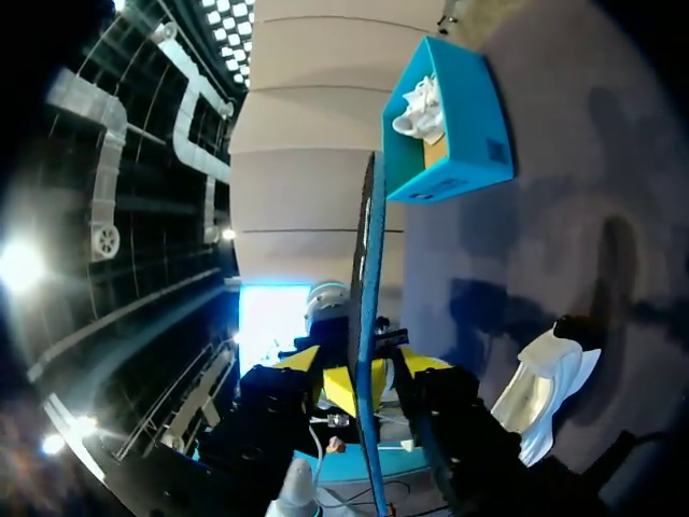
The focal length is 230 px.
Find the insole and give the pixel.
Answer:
[368, 248]

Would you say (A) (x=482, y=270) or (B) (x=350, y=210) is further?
(B) (x=350, y=210)

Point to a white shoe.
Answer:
(549,389)

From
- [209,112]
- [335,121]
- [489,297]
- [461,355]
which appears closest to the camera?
[489,297]

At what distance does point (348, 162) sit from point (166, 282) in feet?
15.848

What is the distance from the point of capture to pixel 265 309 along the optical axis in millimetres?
1756

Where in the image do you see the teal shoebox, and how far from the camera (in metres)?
(447, 120), 0.267 metres

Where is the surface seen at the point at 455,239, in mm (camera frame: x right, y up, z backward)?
(234, 62, -514)

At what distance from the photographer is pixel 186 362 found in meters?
4.073

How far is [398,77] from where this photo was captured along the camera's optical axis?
1526 millimetres

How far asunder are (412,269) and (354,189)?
45.17 inches

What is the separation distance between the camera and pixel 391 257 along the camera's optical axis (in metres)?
1.997

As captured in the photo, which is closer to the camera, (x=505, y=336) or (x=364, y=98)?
(x=505, y=336)

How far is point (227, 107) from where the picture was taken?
4258 millimetres

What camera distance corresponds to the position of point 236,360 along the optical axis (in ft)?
19.184

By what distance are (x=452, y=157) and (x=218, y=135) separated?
6.654 meters

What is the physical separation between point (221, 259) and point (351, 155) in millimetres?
5738

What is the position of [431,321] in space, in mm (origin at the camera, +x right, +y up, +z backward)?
(217, -171, -650)

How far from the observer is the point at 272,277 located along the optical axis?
192.6cm

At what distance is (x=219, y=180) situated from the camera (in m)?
5.068
